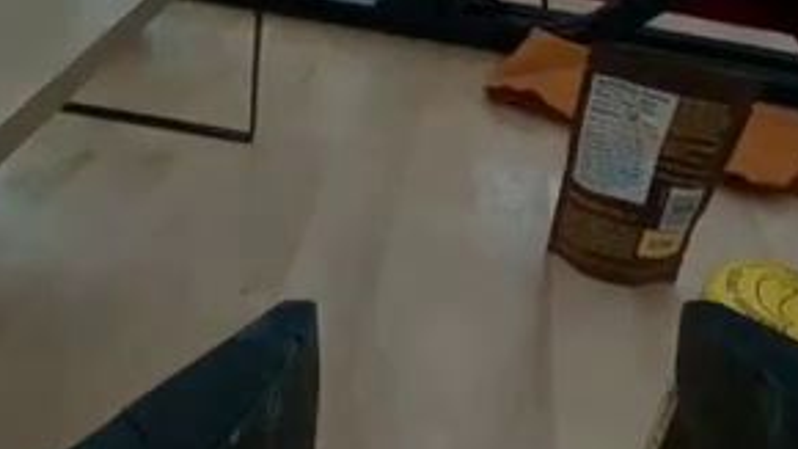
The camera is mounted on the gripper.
Down or up in the picture: which way must the yellow lid go to end up at the brown packet?
(A) up (B) down

A

Tell me whether the brown packet has to head closer to the camera or farther from the camera to reach the yellow lid.
(A) farther (B) closer

B

Is the brown packet too wide relative to a 10 cm gripper opening?
(A) No (B) Yes

A

